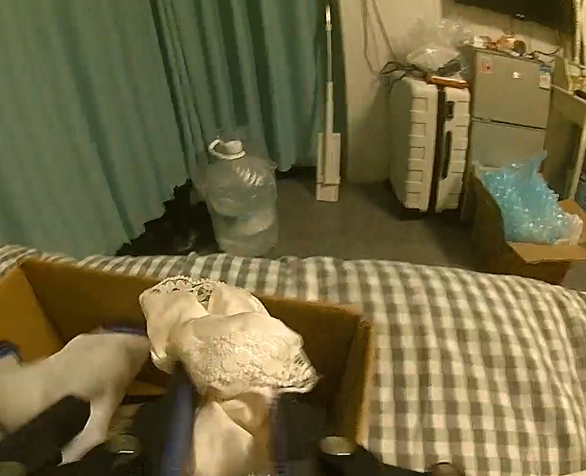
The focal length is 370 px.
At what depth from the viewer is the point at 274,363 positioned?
0.376 ft

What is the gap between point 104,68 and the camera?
1.197 meters

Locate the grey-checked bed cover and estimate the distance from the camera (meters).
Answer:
[471,331], 0.260 meters

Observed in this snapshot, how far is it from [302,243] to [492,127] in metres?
0.960

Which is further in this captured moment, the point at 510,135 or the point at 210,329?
the point at 510,135

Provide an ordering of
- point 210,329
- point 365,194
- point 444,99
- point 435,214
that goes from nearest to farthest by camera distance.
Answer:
point 210,329 < point 444,99 < point 435,214 < point 365,194

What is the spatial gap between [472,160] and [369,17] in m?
0.790

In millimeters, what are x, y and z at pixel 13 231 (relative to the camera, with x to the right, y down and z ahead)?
(-764, -38, 823)

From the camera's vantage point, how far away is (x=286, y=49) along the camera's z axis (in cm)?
169.4

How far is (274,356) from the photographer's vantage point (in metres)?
0.116

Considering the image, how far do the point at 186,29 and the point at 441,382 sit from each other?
188.8 centimetres

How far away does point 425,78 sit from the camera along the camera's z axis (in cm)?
133.0

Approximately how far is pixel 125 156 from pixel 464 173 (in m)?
1.421

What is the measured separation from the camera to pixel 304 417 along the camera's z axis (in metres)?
0.090

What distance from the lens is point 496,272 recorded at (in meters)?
1.268

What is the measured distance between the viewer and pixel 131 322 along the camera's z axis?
7.64 inches

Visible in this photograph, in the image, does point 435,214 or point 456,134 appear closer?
point 456,134

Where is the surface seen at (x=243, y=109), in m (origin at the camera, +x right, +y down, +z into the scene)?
(-0.234, -0.667, 1.843)
